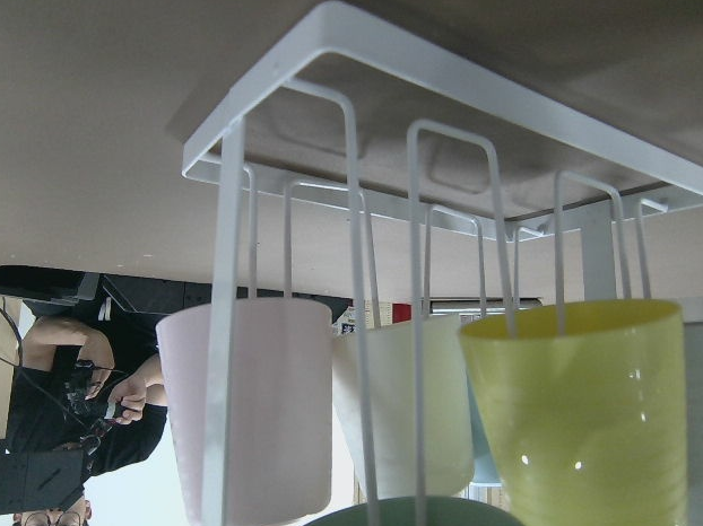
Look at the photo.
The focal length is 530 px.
From where the picture was taken, pixel column 443, row 409 is about twenty-four centimetres away.
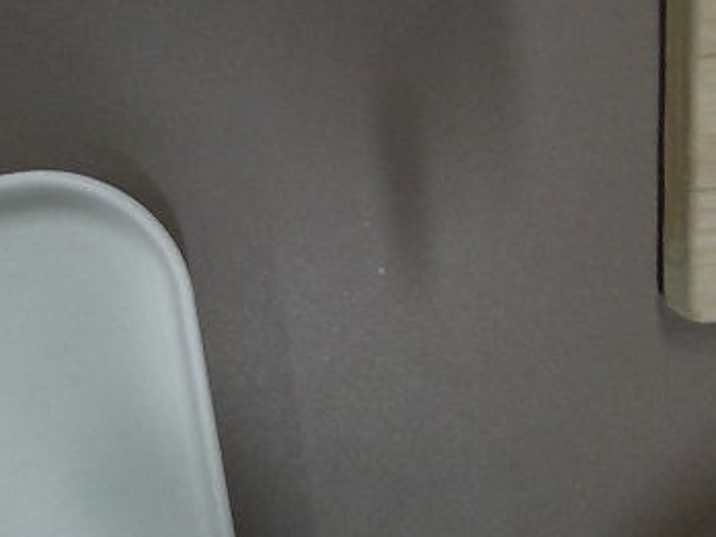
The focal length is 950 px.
From where the picture was taken, pixel column 624, row 302 is about twenty-five centimetres away.
